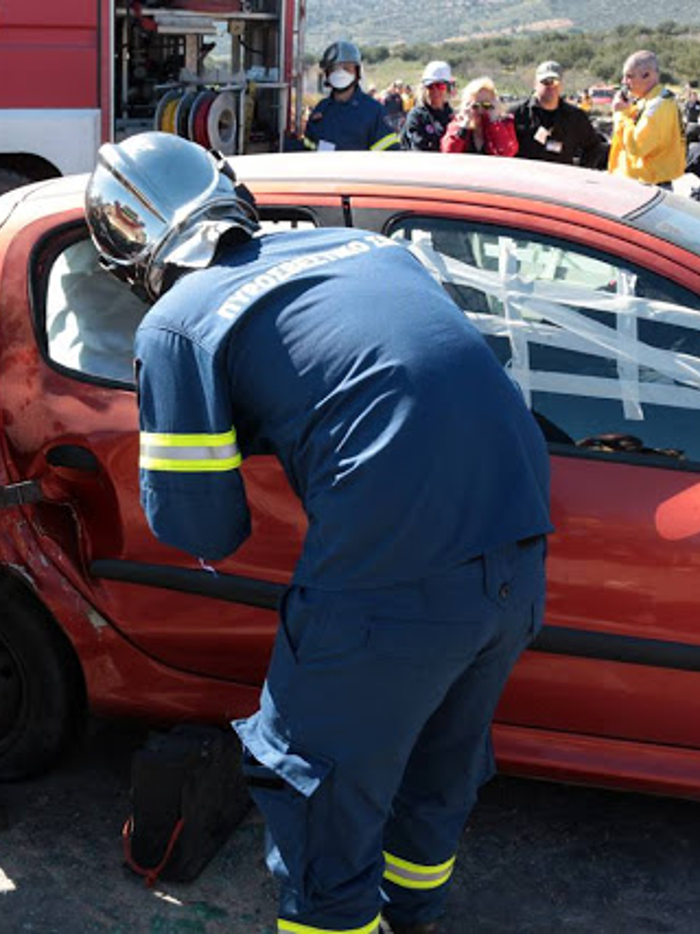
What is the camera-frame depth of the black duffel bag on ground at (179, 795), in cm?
324.8
